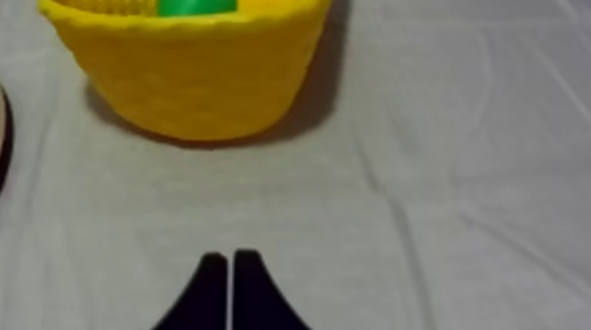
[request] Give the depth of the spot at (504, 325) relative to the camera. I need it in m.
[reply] Approximately 0.259 m
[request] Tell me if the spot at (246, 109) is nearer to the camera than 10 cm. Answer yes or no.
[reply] No
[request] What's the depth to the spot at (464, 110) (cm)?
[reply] Approximately 35.9 cm
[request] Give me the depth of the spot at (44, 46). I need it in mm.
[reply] Approximately 413 mm
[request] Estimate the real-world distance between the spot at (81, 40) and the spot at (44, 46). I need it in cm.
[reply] Approximately 17.7 cm
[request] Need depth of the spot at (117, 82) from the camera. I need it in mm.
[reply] Approximately 297 mm
